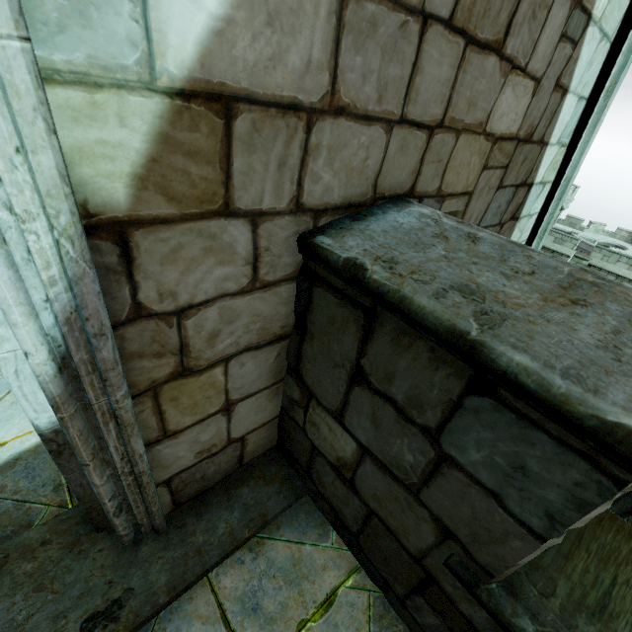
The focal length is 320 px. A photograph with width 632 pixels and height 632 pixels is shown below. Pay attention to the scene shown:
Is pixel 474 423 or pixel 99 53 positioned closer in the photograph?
pixel 99 53

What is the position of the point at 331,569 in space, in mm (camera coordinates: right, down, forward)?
(84, 1397, 1743)

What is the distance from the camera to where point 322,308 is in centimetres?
137

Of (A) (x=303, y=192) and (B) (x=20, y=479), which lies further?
(B) (x=20, y=479)

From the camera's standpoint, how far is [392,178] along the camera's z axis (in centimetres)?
149

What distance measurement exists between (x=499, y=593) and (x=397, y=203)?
1.59 meters

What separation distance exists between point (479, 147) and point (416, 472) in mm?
1839

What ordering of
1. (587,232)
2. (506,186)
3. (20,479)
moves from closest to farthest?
(20,479) < (506,186) < (587,232)

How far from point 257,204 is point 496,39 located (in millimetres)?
1418

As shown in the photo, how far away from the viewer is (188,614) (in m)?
1.51

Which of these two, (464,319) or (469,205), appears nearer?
(464,319)

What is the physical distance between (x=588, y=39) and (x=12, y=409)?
4.58 metres

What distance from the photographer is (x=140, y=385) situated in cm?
117

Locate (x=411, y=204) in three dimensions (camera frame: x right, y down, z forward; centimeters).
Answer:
(46, -54, 152)

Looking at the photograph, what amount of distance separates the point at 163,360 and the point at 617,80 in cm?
384

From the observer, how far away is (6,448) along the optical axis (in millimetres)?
1988

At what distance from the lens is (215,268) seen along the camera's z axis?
1127 mm

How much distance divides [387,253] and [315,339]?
0.53 m

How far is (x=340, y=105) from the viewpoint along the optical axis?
1093mm

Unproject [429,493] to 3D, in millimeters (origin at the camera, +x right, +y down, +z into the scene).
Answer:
(434, 680, 1212)

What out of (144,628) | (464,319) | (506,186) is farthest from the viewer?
(506,186)

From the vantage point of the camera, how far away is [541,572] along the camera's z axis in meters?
1.15

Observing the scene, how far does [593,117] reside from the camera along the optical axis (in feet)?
8.87
